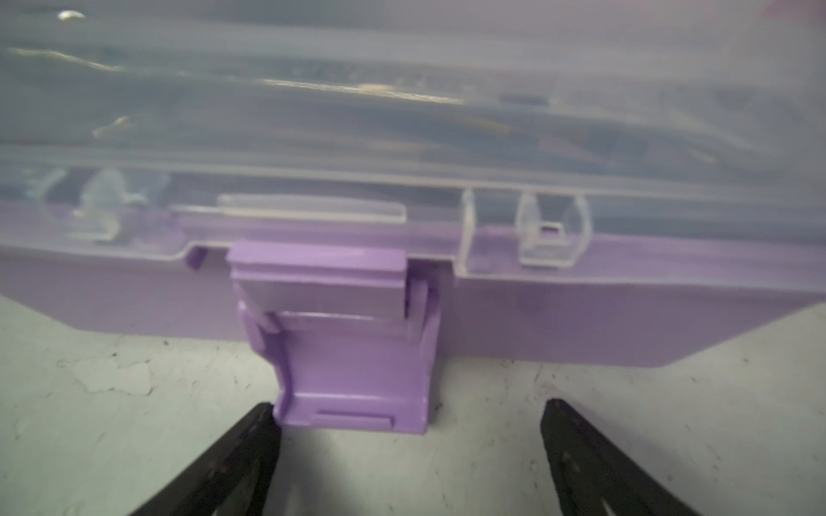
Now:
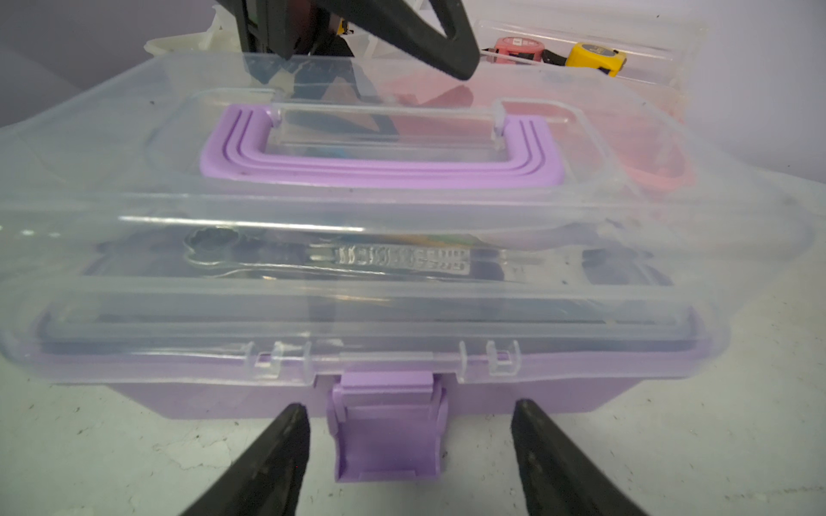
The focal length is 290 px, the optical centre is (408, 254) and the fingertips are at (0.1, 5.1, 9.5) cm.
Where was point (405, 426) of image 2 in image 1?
[374, 350]
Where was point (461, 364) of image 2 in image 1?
[463, 237]
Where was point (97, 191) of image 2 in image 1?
out of view
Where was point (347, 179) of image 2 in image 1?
out of view
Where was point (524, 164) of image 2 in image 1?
out of view
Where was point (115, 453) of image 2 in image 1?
[9, 365]
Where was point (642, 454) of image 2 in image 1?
[735, 433]
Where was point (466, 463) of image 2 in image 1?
[469, 420]
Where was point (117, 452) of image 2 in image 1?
[12, 364]
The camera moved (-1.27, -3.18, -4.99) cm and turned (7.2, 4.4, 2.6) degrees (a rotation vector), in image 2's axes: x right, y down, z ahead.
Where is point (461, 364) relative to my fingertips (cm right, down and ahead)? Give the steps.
Match in image 1: (463, 237)
Lens distortion: small, but non-square pixels can throw off triangulation
Estimated depth ≈ 9.9 cm
Right of the camera ≈ 1.8 cm
Down from the camera ≈ 3.5 cm
Offset = (right, down, depth) - fingertips = (1.8, 3.5, 9.9) - (0.1, 5.1, 9.5) = (1.7, -1.6, 0.4) cm
Between the fingers? maybe
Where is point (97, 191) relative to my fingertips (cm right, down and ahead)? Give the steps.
Match in image 1: out of view, so can't triangulate
Estimated depth ≈ 8.6 cm
Right of the camera = (x - centre x) × depth / focal length = (97 - 408) × 8.6 / 290 = -9.2 cm
Down from the camera = (y - centre y) × depth / focal length = (191 - 254) × 8.6 / 290 = -1.9 cm
Offset = (right, down, depth) - fingertips = (-9.2, -1.9, 8.6) - (0.1, 5.1, 9.5) = (-9.3, -7.0, -0.9) cm
Between the fingers? no
